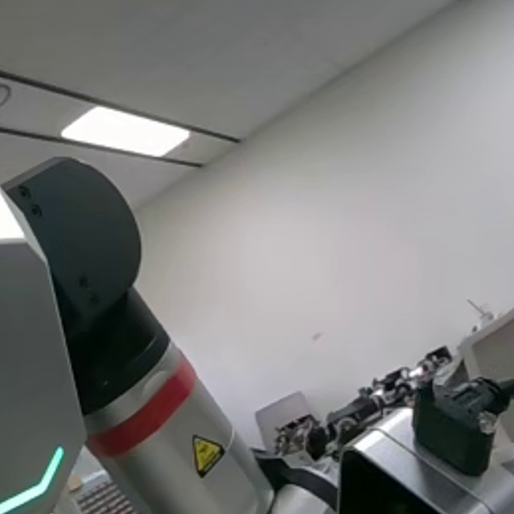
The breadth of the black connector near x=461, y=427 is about 2 cm.
